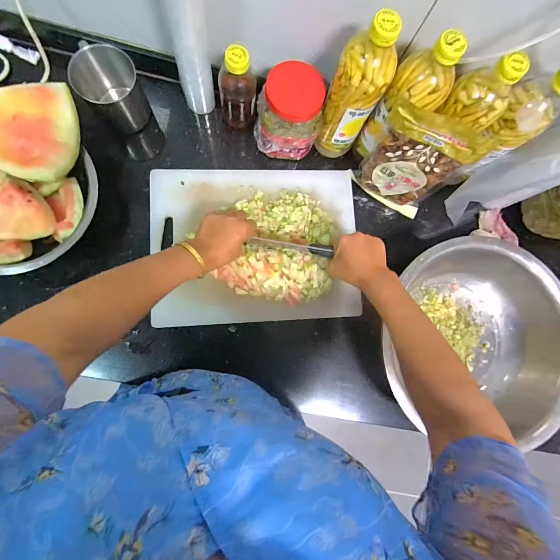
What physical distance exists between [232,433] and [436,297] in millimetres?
567

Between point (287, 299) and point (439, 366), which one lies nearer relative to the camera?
point (439, 366)

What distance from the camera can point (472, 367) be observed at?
631 millimetres

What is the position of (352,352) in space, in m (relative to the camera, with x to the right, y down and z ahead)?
(0.141, 0.141, 0.596)

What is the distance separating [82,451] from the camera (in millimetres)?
156

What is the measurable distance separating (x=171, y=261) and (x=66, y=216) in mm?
265

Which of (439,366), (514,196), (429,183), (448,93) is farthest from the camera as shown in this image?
(514,196)

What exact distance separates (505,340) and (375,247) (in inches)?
15.13

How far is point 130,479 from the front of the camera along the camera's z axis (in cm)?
15.1

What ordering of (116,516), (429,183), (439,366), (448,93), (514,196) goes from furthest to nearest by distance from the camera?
(514,196)
(429,183)
(448,93)
(439,366)
(116,516)

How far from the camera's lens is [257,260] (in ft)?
1.769

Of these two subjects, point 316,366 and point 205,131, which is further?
point 205,131

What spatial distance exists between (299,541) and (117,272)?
28.3 centimetres

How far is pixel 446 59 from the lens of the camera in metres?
0.398

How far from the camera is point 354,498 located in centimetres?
17.5

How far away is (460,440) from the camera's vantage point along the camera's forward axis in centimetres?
27.7

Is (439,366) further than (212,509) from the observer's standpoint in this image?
Yes

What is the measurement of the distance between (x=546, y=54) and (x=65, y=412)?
2.396 feet

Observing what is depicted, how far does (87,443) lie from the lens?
0.161 meters

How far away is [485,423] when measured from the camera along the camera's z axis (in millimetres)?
286

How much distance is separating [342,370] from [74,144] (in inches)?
23.85

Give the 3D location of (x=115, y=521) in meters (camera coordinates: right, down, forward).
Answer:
(-0.073, 0.108, 0.136)

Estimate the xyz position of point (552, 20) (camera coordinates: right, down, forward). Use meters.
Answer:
(0.355, -0.339, 0.399)
